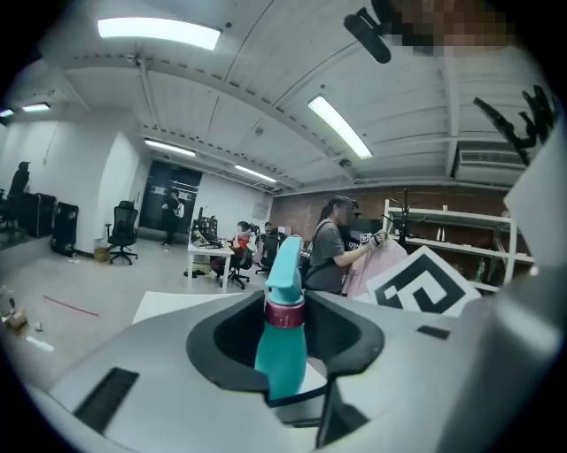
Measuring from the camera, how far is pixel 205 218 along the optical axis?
169.1 centimetres

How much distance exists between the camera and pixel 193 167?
12.369ft

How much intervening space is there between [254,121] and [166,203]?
4.16 metres

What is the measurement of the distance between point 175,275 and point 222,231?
9.333 feet

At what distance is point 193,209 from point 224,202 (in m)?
1.17

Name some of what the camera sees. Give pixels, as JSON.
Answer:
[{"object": "person", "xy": [330, 253]}]

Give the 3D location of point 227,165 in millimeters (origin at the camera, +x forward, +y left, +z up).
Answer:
(3868, 1753, 1954)

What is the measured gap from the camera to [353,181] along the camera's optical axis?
2922mm

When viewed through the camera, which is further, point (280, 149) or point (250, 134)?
point (280, 149)

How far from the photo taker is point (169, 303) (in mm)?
493

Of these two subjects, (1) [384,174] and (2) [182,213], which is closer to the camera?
(1) [384,174]

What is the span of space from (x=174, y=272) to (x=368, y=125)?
423.8 cm

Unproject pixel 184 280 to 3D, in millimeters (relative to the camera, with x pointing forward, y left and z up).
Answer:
(2071, 1812, -985)

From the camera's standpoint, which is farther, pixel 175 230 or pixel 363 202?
pixel 175 230

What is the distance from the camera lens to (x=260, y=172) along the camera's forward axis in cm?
354.7

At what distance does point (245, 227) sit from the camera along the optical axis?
2.37m

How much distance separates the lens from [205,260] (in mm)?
2501

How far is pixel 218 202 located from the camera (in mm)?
4626
